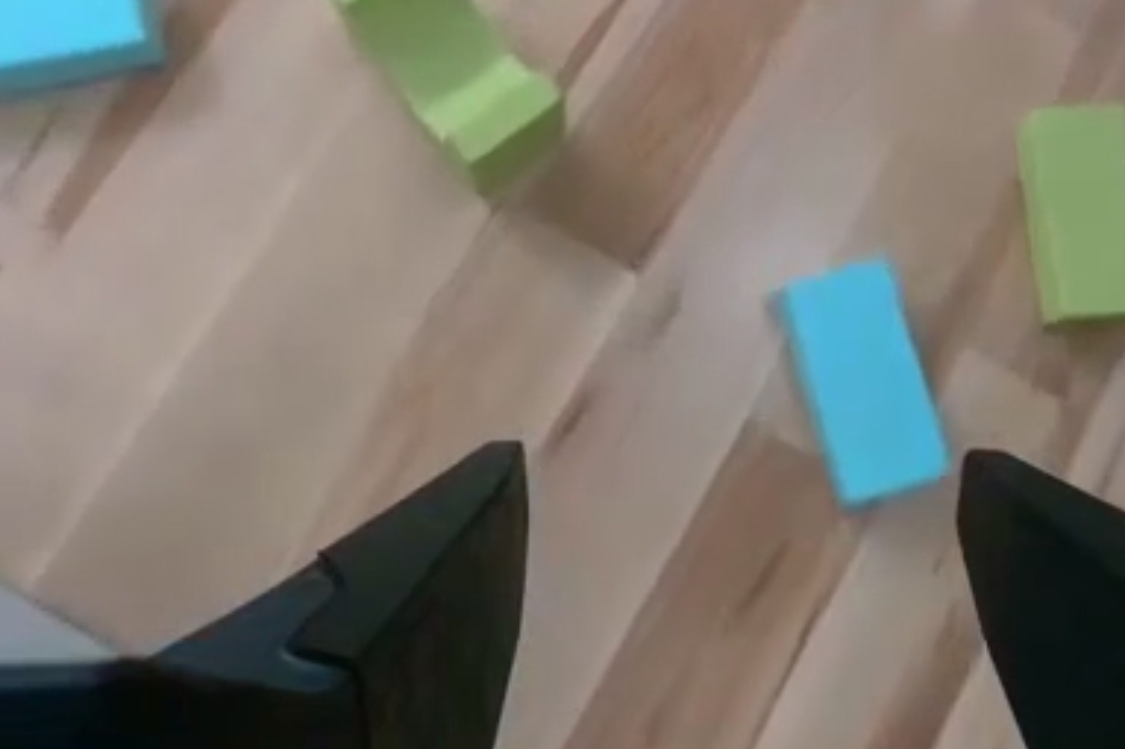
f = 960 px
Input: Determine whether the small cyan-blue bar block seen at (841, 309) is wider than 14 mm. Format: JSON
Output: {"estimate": true}
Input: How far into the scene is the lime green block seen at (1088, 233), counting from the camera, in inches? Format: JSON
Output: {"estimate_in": 10.5}
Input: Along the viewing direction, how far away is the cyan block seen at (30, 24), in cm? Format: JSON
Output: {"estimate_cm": 23.7}
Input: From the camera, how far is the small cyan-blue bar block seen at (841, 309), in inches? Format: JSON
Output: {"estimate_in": 10.0}
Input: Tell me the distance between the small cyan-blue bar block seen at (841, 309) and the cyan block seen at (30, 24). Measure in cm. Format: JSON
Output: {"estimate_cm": 21.9}
